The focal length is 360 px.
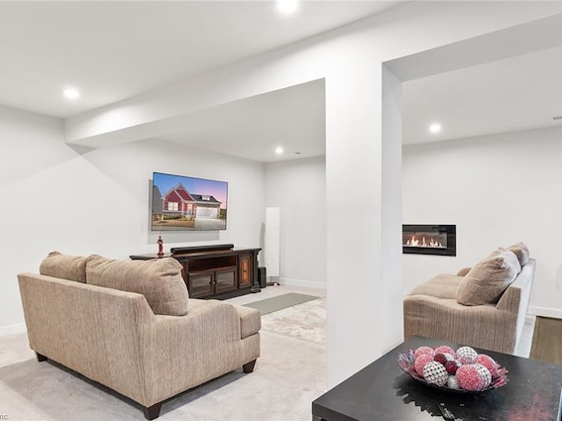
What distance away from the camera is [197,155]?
6134mm

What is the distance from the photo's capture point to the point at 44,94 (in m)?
3.64

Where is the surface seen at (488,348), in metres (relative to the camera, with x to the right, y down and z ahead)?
(1.62, 1.08, 2.73)

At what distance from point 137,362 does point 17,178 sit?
313 centimetres

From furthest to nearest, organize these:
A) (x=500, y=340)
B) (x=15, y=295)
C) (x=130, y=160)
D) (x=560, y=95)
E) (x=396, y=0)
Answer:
1. (x=130, y=160)
2. (x=15, y=295)
3. (x=560, y=95)
4. (x=500, y=340)
5. (x=396, y=0)

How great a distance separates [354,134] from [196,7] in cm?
121

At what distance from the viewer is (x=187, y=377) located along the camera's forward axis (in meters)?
2.40

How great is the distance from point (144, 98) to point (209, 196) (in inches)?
107

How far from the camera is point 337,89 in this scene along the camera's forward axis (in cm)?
228

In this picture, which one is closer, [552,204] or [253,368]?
[253,368]

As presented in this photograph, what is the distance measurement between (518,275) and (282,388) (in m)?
2.20

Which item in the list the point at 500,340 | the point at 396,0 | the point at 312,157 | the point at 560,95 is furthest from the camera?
the point at 312,157

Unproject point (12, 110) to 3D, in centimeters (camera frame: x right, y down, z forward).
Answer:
(-302, -113, 409)

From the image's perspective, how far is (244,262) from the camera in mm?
6172

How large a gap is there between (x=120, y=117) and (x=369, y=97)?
2.77 m

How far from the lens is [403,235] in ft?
18.8

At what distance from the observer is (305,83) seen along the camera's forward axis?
244 cm

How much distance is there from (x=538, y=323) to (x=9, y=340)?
6.05 meters

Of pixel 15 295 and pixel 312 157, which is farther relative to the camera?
pixel 312 157

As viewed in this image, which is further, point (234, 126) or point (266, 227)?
point (266, 227)

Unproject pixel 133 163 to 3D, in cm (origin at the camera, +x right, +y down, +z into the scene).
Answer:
(-214, -68, 521)

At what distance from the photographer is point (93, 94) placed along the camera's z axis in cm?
361

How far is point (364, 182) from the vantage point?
7.02ft
